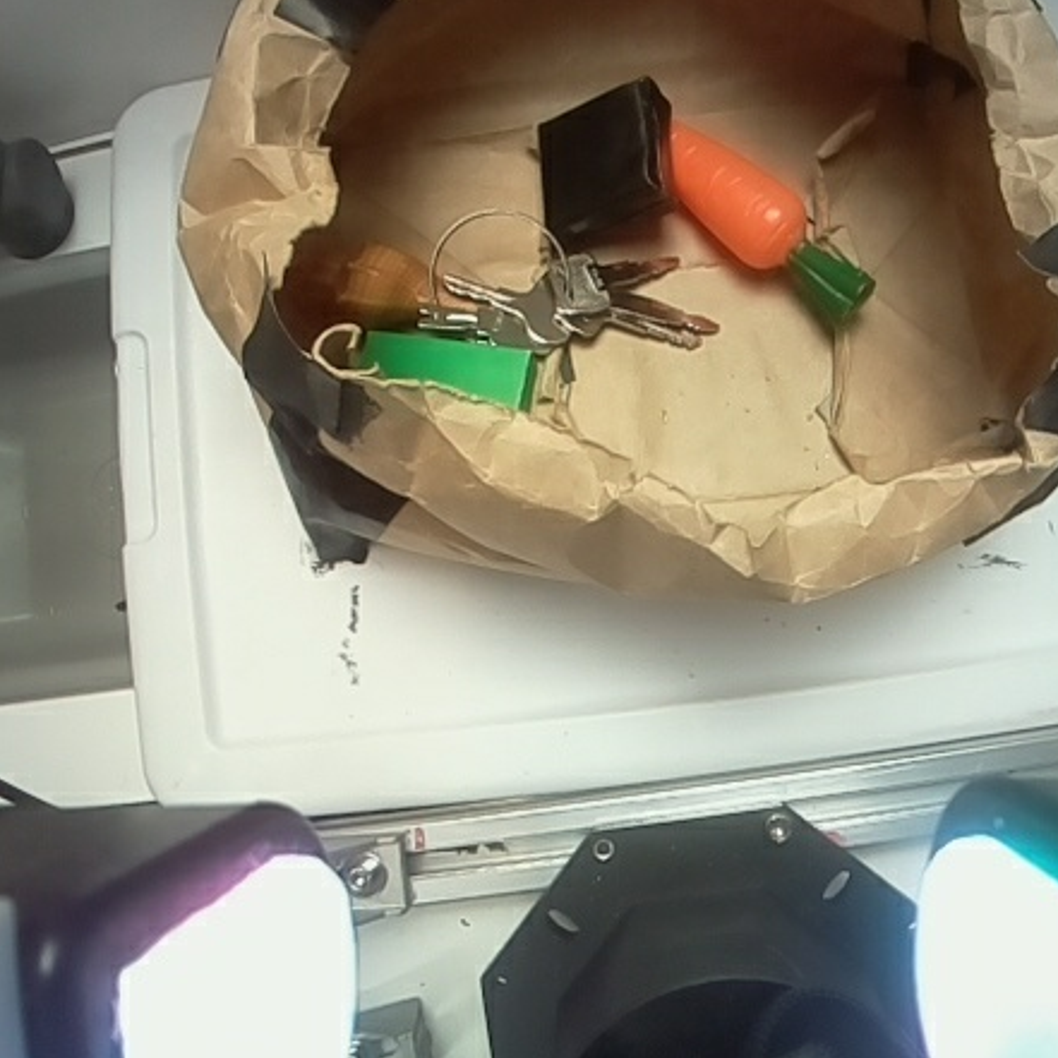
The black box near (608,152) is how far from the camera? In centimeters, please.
It's 27.5cm away.
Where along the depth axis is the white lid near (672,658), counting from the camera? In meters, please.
0.287m, roughly.
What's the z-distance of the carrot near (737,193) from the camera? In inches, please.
I'd estimate 11.0in.
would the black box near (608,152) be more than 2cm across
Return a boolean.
True
